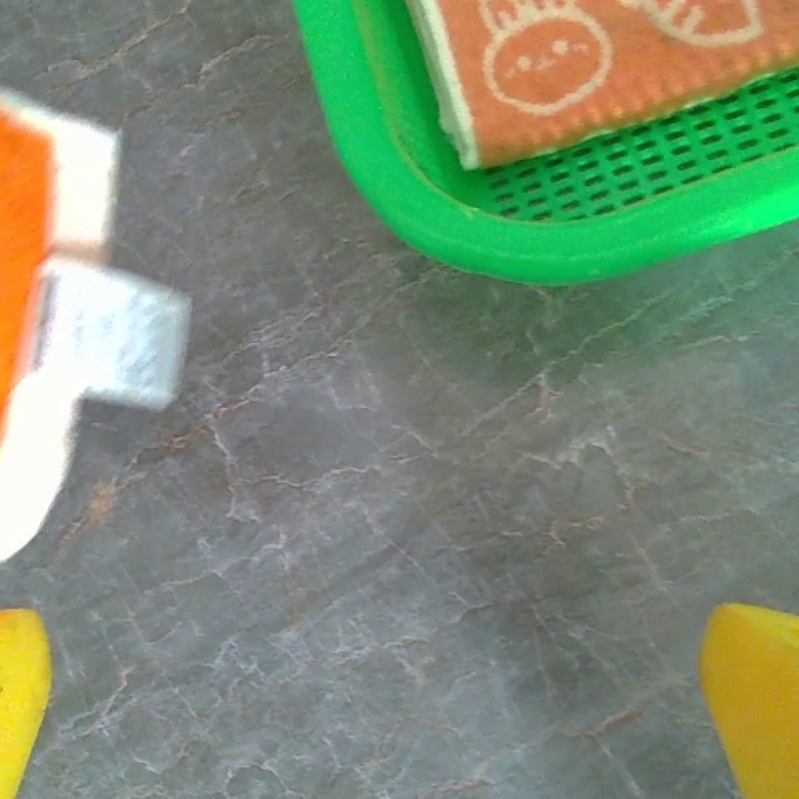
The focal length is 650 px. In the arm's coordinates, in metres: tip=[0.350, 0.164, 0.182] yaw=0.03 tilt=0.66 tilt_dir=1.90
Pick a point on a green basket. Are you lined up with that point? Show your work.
Green basket: pixel (724, 178)
Where the gripper would land, going straight down: (468, 557)
Gap right in the image ≈ 0.074 m
Gap up in the image ≈ 0.101 m
Image right, in the arm's axes = (cos(yaw), sin(yaw)) = (cos(0.03), sin(0.03)) = (1.000, 0.030)
Image up, in the arm's axes = (-sin(yaw), cos(yaw)) = (-0.030, 1.000)
Move = gap right × image right + gap up × image up = 0.074 × (1.000, 0.030) + 0.101 × (-0.030, 1.000) = (0.071, 0.103) m
Target = tip + move = (0.350, 0.164) + (0.071, 0.103) = (0.421, 0.267) m
Distance to move = √(0.071² + 0.103²) = 0.125 m
Lined up (within 0.02 m)? 0.125 ≥ 0.02, so no
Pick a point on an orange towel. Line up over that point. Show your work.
Orange towel: pixel (536, 75)
Where the gripper would land, going straight down: (468, 557)
Gap right in the image ≈ 0.033 m
Gap up in the image ≈ 0.185 m
Image right, in the arm's axes = (cos(yaw), sin(yaw)) = (cos(0.03), sin(0.03)) = (1.000, 0.030)
Image up, in the arm's axes = (-sin(yaw), cos(yaw)) = (-0.030, 1.000)
Move = gap right × image right + gap up × image up = 0.033 × (1.000, 0.030) + 0.185 × (-0.030, 1.000) = (0.027, 0.186) m
Target = tip + move = (0.350, 0.164) + (0.027, 0.186) = (0.377, 0.350) m
Distance to move = √(0.027² + 0.186²) = 0.188 m
Lined up before moving (within 0.02 m)? 0.188 ≥ 0.02, so no
